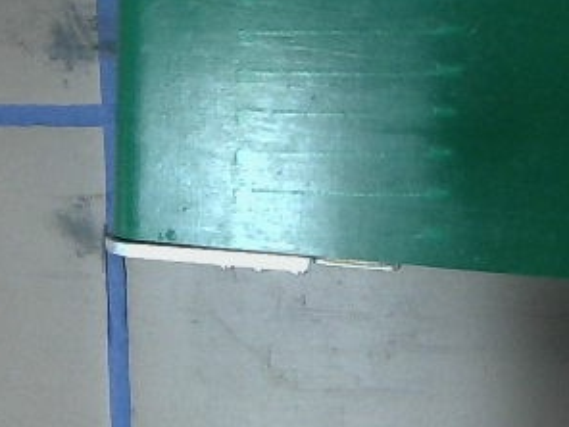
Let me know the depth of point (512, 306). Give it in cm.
~40.0 centimetres
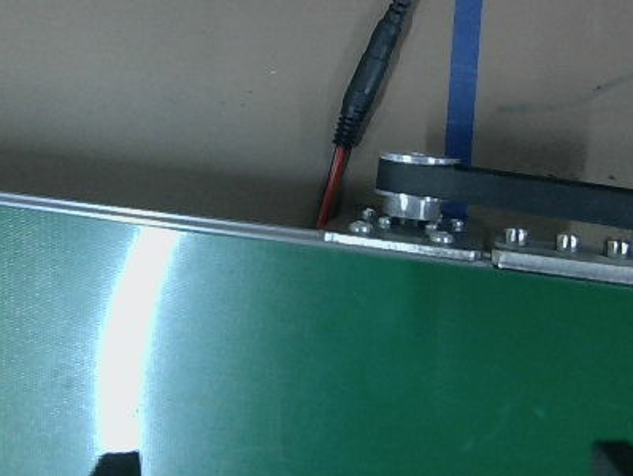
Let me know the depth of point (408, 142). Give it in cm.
~27.7 centimetres
